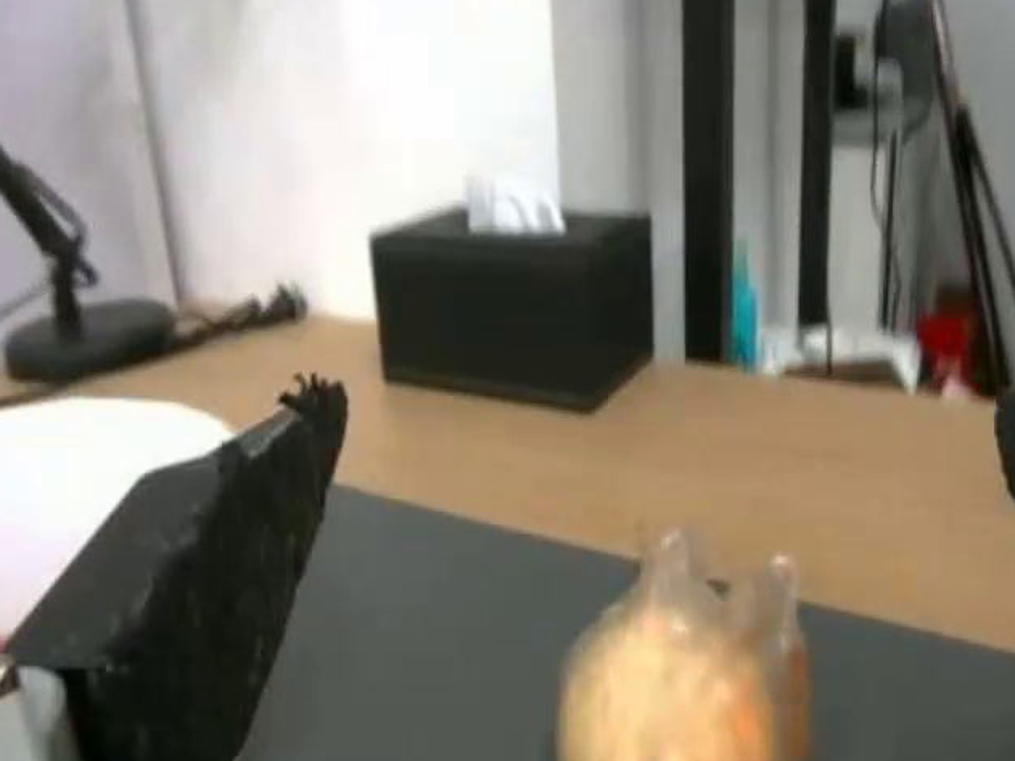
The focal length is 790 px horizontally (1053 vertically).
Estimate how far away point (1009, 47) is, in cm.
244.8
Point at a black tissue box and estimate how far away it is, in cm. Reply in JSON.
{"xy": [520, 317], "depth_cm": 59.7}
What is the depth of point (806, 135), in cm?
126.0
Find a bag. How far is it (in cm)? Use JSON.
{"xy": [686, 695], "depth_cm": 24.3}
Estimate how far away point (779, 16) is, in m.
1.285
